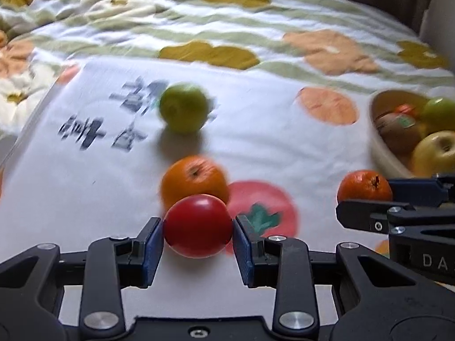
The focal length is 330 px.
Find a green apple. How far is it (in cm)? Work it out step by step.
Location: (183, 108)
Edge pixels: (171, 131), (195, 84)
Span in the image = √((195 − 171)² + (131 − 84)²) = 53 px
Physical span ≈ 5.3 cm
Depth = focal length × physical span / span in the image = 330 × 5.3 / 53 = 33.0 cm
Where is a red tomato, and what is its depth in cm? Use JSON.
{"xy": [198, 227], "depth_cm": 13.9}
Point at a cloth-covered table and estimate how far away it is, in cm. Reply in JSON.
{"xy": [98, 189], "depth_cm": 29.1}
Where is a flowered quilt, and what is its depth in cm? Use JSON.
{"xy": [249, 20], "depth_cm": 96.3}
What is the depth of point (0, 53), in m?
0.819
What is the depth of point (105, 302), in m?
0.069
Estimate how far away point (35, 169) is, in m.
0.300
